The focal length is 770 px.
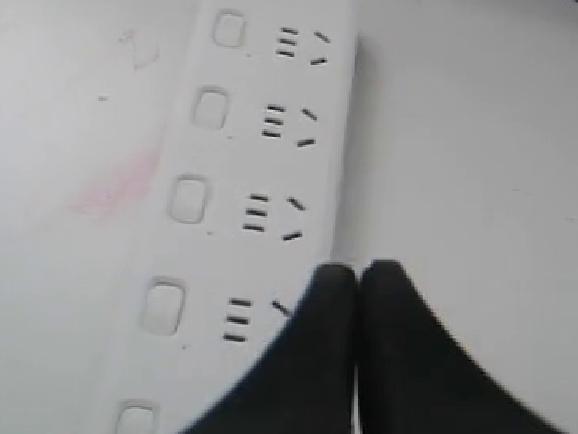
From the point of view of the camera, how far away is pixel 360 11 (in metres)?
0.380

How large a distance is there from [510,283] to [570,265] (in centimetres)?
3.0

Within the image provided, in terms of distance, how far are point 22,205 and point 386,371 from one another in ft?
0.836

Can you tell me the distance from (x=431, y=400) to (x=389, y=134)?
27.8cm

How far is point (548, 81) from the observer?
0.376 metres

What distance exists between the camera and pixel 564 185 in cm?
34.9

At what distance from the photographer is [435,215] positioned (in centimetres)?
33.4

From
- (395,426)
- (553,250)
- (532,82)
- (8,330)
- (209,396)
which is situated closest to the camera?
(395,426)

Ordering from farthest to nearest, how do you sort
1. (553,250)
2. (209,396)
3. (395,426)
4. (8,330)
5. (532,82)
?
(532,82) > (553,250) > (8,330) > (209,396) > (395,426)

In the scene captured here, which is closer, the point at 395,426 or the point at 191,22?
the point at 395,426

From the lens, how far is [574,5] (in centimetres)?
40.2

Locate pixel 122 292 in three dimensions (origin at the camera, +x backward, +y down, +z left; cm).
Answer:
(-26.6, 2.4, 5.5)

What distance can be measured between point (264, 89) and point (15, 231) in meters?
0.109

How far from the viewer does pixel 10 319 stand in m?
0.295

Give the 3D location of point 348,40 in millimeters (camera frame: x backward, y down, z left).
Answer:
(-331, -77, -25)

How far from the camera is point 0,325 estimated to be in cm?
29.3

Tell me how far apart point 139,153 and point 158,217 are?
0.058 m

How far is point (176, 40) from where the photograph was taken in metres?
0.357

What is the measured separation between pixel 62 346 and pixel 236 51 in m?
0.131

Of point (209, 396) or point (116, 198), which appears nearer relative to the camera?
point (209, 396)

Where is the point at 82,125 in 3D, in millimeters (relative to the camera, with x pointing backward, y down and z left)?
(-332, -39, 86)

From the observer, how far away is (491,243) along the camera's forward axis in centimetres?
33.1

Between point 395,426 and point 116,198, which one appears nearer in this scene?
point 395,426
